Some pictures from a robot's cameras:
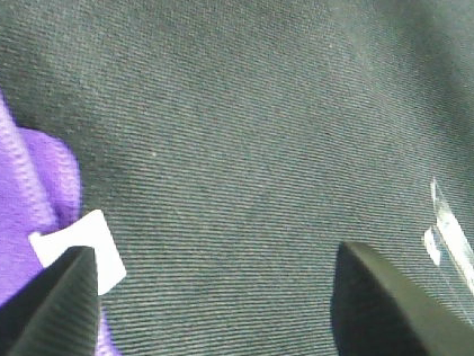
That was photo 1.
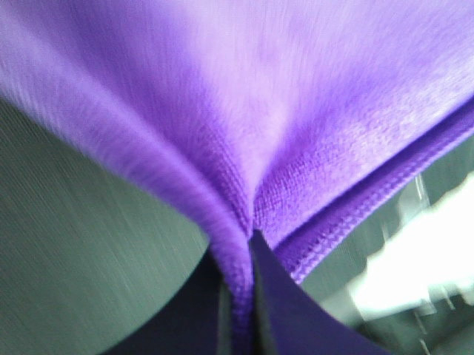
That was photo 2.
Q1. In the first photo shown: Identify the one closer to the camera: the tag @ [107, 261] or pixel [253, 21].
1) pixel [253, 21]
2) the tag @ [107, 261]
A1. 2) the tag @ [107, 261]

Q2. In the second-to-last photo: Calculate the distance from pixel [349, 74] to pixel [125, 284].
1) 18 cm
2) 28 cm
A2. 1) 18 cm

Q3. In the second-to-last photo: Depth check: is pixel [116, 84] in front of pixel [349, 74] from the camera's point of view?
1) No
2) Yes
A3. 2) Yes

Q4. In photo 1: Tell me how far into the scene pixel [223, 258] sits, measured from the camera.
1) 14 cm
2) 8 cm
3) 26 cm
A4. 3) 26 cm

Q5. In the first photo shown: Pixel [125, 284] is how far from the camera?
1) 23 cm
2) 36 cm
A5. 1) 23 cm

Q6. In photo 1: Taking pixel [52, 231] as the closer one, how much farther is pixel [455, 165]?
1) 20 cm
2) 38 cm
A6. 1) 20 cm

